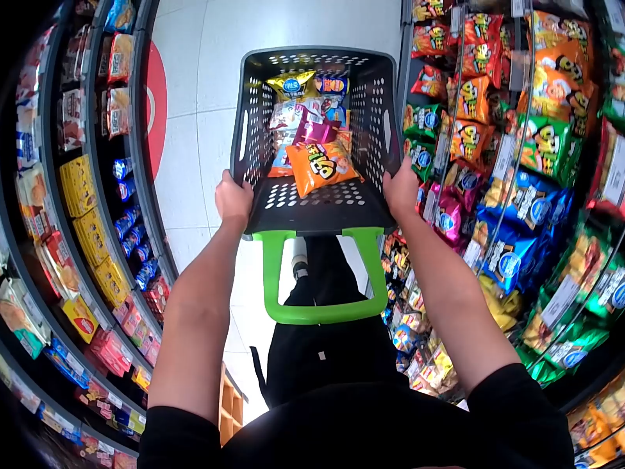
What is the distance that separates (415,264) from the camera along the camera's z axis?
383 mm

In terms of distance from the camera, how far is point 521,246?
376 mm

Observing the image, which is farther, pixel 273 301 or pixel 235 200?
pixel 235 200

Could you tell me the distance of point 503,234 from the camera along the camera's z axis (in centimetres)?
41.7

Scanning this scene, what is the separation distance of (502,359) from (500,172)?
420 millimetres

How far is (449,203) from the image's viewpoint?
660 mm

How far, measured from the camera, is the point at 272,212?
25.29 inches

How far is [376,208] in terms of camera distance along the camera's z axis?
662 millimetres

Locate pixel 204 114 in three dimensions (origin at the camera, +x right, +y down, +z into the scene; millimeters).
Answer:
(-518, -555, 940)

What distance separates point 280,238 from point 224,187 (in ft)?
0.549

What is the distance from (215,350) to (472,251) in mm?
581

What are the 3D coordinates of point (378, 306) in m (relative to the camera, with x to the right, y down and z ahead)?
(0.114, 0.127, 0.400)

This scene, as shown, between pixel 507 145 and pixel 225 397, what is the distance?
94.15 inches

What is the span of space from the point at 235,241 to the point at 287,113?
548 mm

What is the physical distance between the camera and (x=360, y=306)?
405 millimetres

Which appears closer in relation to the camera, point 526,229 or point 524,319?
point 524,319

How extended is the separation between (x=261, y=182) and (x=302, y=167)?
14.5 cm

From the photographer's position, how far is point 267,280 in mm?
446

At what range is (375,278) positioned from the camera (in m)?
0.443

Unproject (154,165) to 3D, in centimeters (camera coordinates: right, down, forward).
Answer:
(-85.5, -36.6, 104.4)
